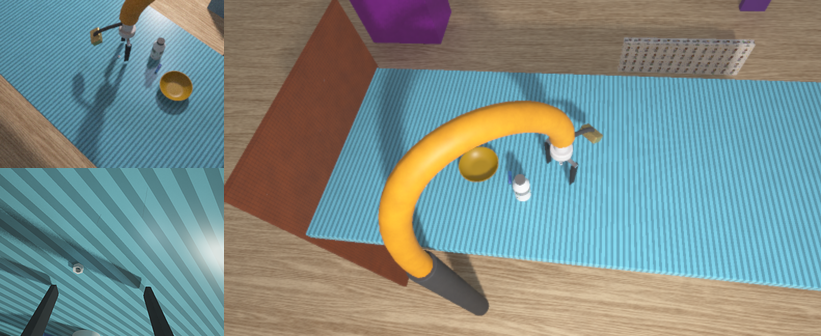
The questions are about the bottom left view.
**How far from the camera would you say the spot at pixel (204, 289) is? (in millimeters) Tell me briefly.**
That's 147 millimeters.

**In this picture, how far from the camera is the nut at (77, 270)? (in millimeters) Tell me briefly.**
Estimated at 126 millimeters.

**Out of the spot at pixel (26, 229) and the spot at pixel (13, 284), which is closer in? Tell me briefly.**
Going with the spot at pixel (26, 229).

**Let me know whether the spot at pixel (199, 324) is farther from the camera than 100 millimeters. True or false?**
True

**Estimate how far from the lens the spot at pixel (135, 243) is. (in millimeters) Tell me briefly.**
Looks like 113 millimeters.

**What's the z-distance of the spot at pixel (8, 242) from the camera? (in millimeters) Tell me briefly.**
Around 109 millimeters.

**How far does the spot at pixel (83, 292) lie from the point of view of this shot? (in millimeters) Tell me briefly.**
Somewhere near 148 millimeters.

